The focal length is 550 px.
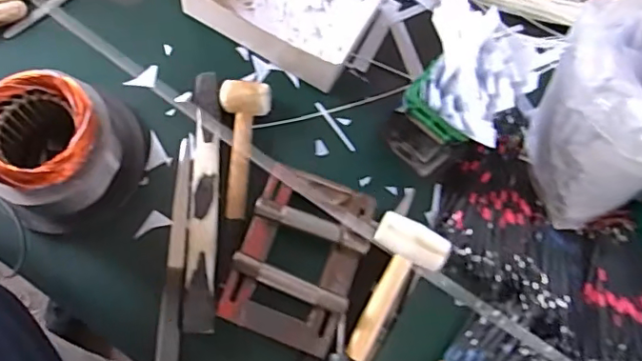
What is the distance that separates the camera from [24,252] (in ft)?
2.128

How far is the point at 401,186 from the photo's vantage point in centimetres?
74.2

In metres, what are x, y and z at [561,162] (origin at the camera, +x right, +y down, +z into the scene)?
(0.269, -0.023, 0.662)

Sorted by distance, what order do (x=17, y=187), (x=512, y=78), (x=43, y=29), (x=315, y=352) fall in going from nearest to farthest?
(x=17, y=187) → (x=512, y=78) → (x=315, y=352) → (x=43, y=29)

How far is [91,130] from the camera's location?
1.855ft

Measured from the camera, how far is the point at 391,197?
0.738m

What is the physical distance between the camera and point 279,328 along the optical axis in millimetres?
648

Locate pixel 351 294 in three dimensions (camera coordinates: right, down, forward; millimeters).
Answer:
(33, 134, 676)

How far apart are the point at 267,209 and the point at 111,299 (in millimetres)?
218

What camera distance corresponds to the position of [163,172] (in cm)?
69.7

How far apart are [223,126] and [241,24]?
14.0cm

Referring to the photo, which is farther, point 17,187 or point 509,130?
point 509,130

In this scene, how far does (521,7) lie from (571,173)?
0.278 m

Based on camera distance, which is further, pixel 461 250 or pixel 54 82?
pixel 461 250

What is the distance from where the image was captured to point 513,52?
0.578m

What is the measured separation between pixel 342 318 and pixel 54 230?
36.1cm

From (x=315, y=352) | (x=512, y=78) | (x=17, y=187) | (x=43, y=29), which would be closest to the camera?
(x=17, y=187)

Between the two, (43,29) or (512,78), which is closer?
(512,78)

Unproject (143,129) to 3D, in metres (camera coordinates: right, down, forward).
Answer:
(-0.239, -0.069, 0.708)

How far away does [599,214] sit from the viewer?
729mm

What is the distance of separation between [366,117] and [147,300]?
0.369 m

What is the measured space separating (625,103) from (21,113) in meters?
0.639

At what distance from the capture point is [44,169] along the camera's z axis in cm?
52.0
